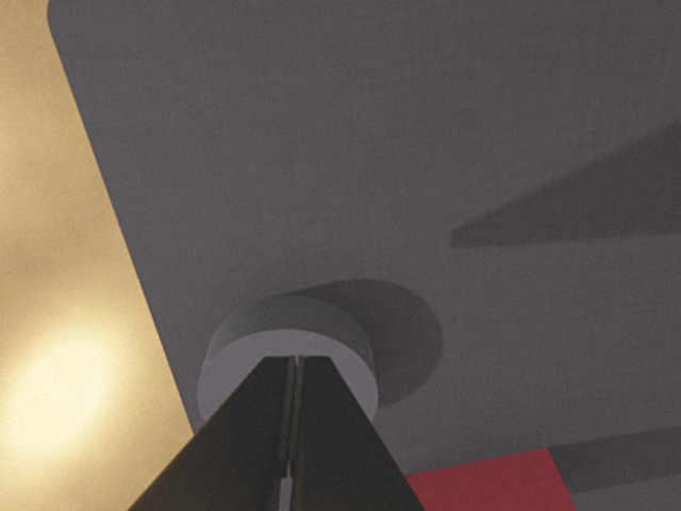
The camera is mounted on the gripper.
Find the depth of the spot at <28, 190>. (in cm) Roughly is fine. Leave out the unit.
15
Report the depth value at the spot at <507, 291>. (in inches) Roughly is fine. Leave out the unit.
7
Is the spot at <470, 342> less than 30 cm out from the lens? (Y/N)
Y.
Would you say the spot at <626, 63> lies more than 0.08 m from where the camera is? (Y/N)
Y.
